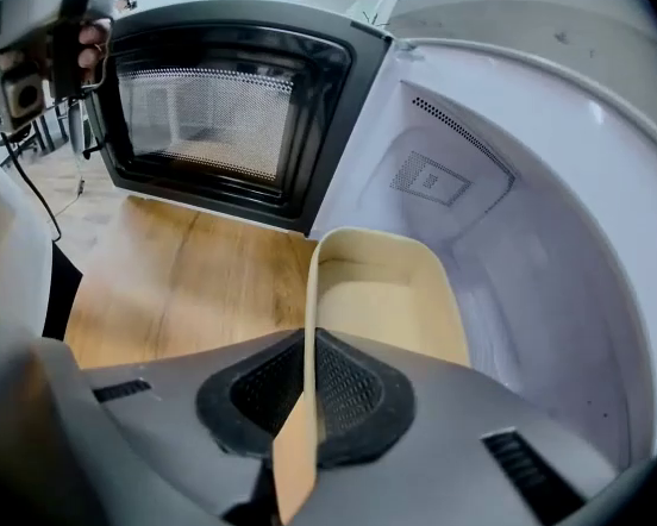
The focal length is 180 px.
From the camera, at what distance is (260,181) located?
0.644ft

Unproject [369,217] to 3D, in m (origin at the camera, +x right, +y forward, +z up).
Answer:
(0.052, 0.221, 0.057)

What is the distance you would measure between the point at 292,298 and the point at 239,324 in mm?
68

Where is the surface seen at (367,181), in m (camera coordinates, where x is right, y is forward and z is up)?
(0.040, 0.167, 0.080)

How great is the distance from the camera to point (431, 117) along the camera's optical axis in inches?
4.39

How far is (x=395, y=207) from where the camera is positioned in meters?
0.219

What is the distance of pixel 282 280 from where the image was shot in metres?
0.224

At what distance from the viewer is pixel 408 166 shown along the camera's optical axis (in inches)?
6.38

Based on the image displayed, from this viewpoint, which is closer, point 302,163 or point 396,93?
point 396,93

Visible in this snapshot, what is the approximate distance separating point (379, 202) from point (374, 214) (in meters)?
0.020

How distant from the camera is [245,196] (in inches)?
8.15

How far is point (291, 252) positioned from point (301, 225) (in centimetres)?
4.2

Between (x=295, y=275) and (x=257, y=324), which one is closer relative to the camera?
(x=257, y=324)

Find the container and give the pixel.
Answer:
(390, 294)

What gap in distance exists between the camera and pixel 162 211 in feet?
0.659

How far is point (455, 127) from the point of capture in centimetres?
12.4

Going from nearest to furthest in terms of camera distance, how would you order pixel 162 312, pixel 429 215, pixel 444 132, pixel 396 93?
1. pixel 396 93
2. pixel 444 132
3. pixel 162 312
4. pixel 429 215

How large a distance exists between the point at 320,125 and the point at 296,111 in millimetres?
26
